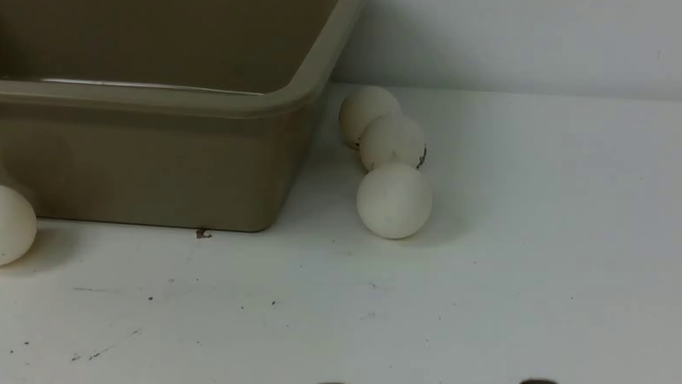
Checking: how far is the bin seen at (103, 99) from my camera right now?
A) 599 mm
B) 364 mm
B)
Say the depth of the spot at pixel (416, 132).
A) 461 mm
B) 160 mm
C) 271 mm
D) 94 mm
A)
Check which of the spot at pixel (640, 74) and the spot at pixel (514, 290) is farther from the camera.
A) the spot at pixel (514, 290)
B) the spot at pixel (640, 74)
B)
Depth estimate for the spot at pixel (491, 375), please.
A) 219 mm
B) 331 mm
B)
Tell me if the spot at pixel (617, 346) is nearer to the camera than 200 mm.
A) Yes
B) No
B)
